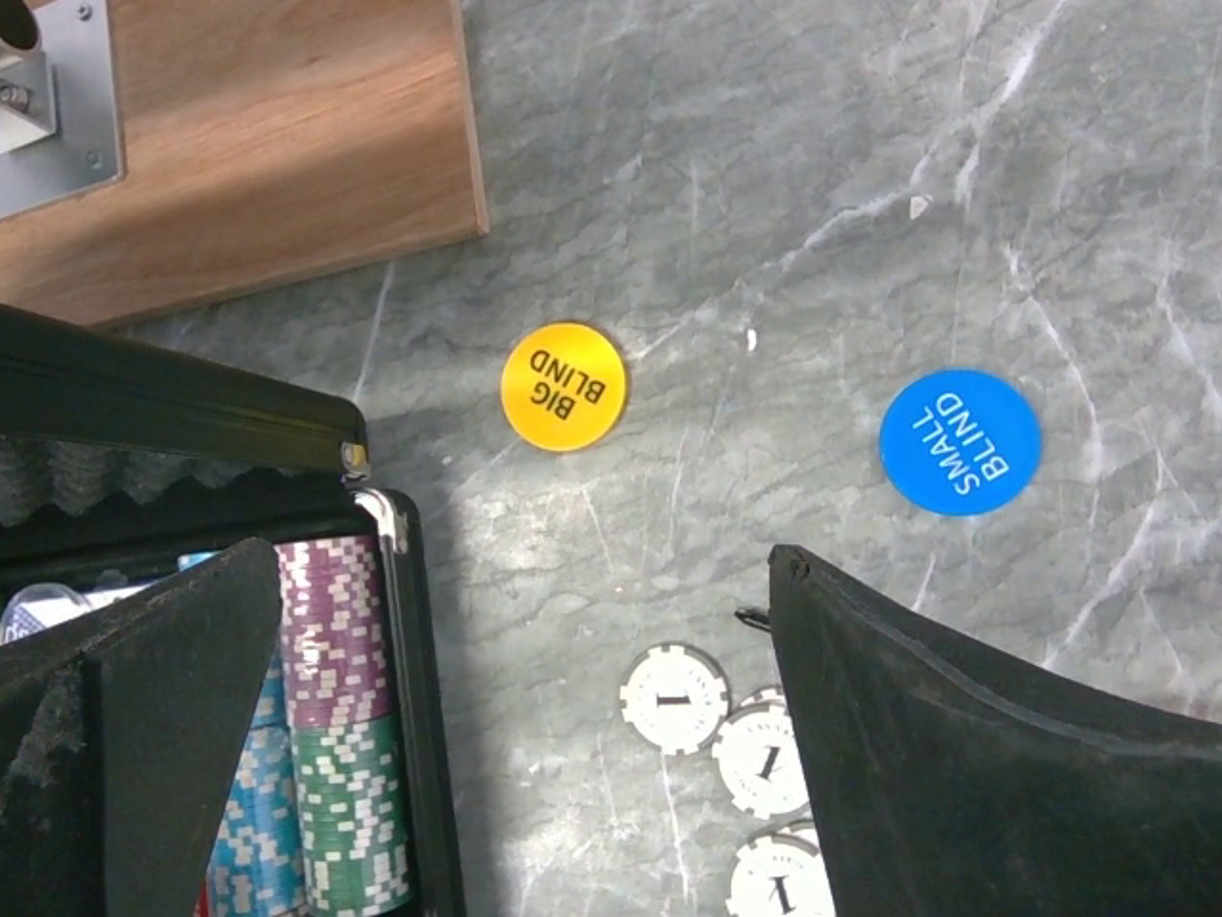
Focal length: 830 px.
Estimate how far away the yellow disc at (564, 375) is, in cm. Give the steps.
Actual span ≈ 5.1 cm
Edges: (564, 321), (564, 451)
Span in pixels = 451 - 321 = 130 px
Distance = focal length × actual span / span in pixels = 830 × 5.1 / 130 = 32.6 cm
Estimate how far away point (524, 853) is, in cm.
32.1
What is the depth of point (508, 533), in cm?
33.1
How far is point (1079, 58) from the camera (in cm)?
28.2
